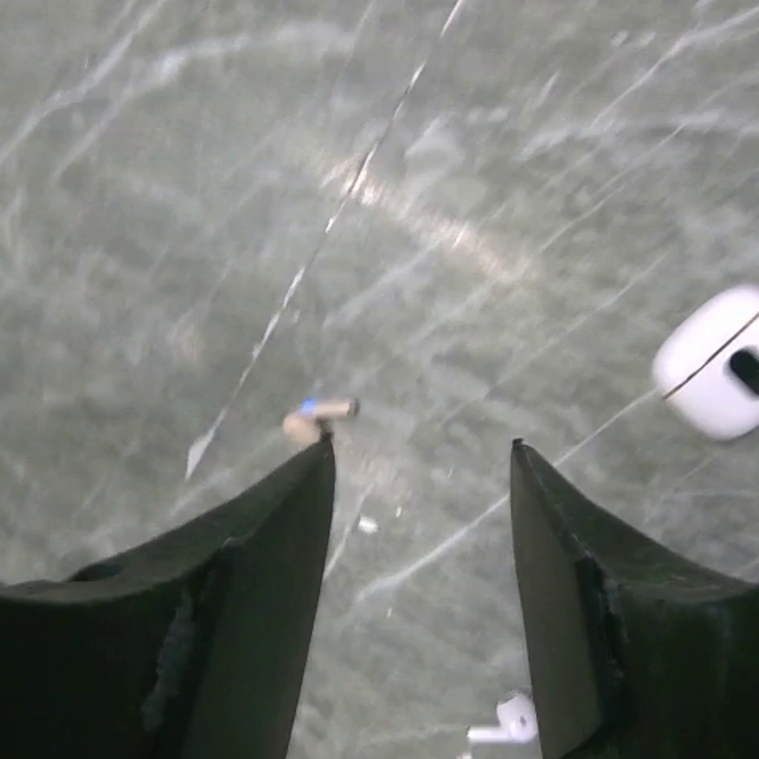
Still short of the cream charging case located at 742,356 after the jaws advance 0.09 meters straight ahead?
No.

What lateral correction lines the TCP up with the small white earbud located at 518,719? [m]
0.035 meters right.

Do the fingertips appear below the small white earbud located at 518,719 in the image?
No.

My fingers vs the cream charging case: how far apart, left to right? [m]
0.109 meters right.

